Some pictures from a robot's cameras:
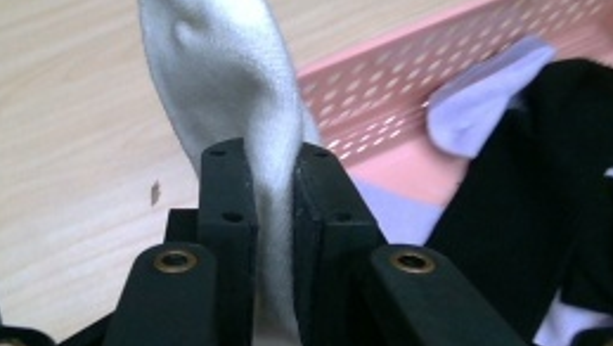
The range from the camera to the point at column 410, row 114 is 353 mm.
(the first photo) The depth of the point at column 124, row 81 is 349 mm.
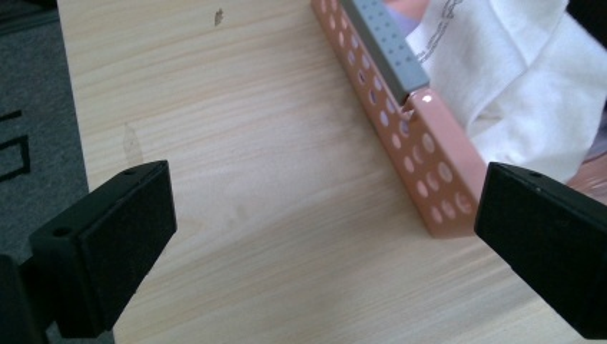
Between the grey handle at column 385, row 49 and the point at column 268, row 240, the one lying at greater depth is the point at column 268, row 240.
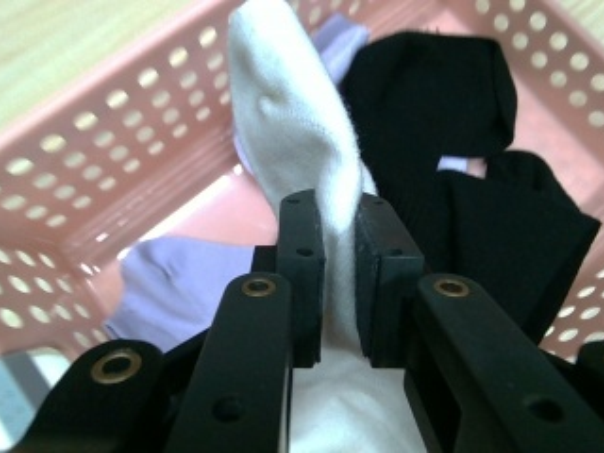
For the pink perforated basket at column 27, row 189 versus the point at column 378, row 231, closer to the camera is the point at column 378, row 231.
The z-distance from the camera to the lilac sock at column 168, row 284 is 206 mm.
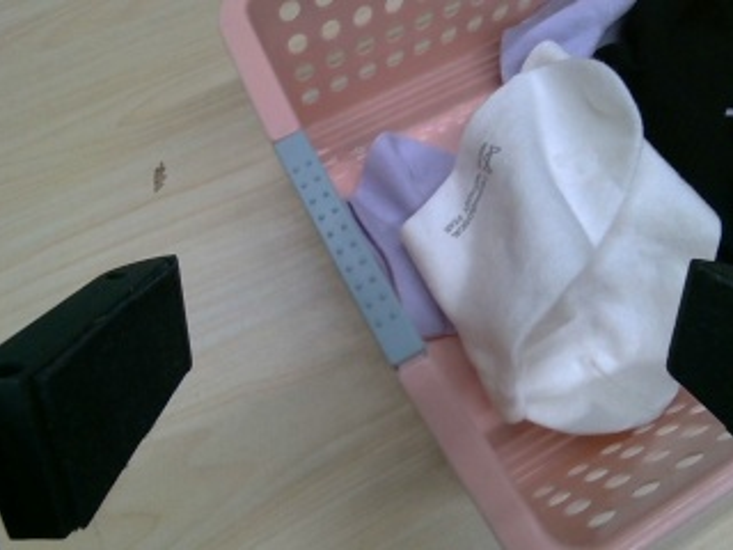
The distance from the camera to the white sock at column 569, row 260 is 167 mm.
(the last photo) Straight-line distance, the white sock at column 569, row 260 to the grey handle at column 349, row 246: 79 mm.
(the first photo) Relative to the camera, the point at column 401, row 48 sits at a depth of 292 mm.
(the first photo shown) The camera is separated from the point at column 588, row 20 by 390 mm.
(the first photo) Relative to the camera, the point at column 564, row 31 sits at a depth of 389 mm.
